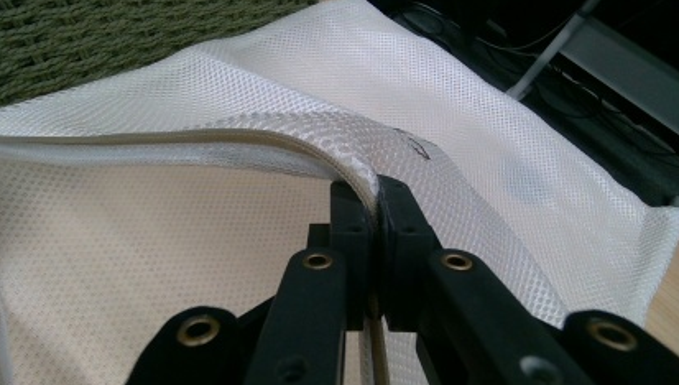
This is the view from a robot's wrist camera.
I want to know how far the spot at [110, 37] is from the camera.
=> Around 9.2 inches.
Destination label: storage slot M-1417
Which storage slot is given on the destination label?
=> The label gives storage slot M-1417.
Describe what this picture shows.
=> A black gripper pinches the edge of a white mesh material, with a green woven surface at the upper left and dark items and a grey bar at the upper right.
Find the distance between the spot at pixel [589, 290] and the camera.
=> Around 10.4 inches.
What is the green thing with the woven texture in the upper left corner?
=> It looks like a piece of coarse woven material, perhaps a mat or the side of a basket.
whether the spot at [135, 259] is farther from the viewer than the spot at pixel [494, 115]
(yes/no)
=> No.
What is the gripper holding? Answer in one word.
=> Fabric
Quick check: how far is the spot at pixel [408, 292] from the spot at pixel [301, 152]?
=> Around 2.6 inches.
